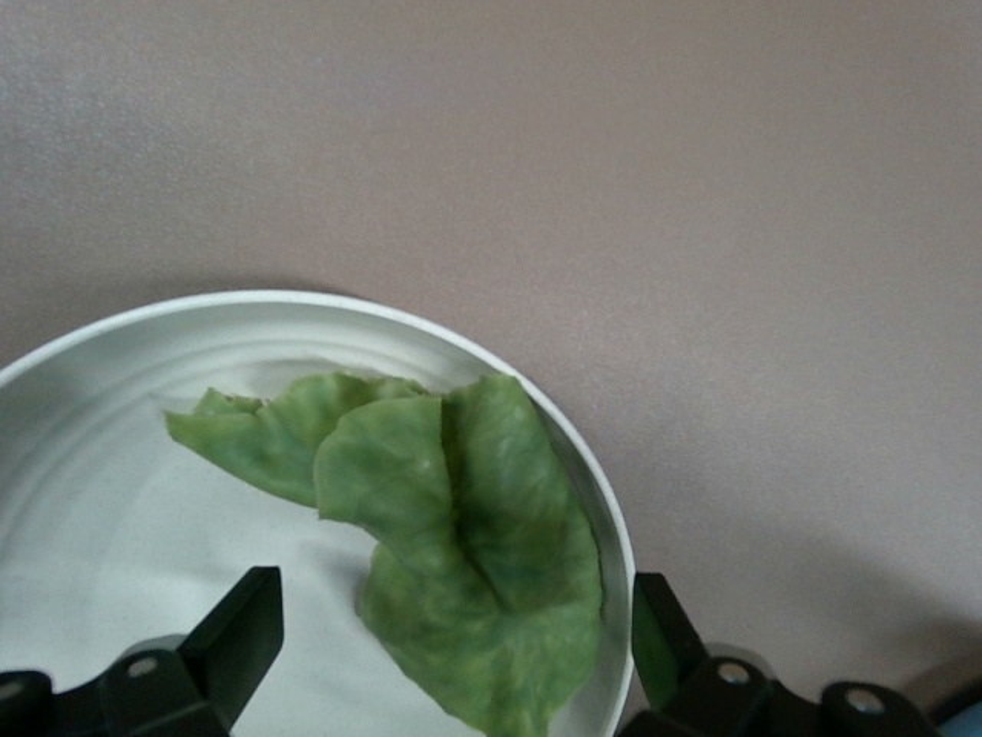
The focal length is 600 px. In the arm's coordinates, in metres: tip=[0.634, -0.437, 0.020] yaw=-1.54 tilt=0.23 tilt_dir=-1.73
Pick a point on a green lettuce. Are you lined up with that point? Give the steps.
Green lettuce: pixel (482, 591)
Going straight down, the gripper lands at: (458, 600)
Gap right in the picture: about 0.004 m
Gap up in the picture: about 0.010 m
Picture right, in the arm's axes = (cos(yaw), sin(yaw)) = (cos(-1.54), sin(-1.54)) = (0.031, -1.000)
Picture up, in the arm's axes = (-sin(yaw), cos(yaw)) = (1.000, 0.031)
Move = gap right * picture right + gap up * picture up = 0.004 * (0.031, -1.000) + 0.010 * (1.000, 0.031) = (0.010, -0.004) m
Goal = tip + move = (0.634, -0.437) + (0.010, -0.004) = (0.644, -0.441) m
Length of the move = sqrt(0.010^2 + (-0.004)^2) = 0.011 m
Lined up (within 0.02 m)? 0.011 < 0.02, so yes
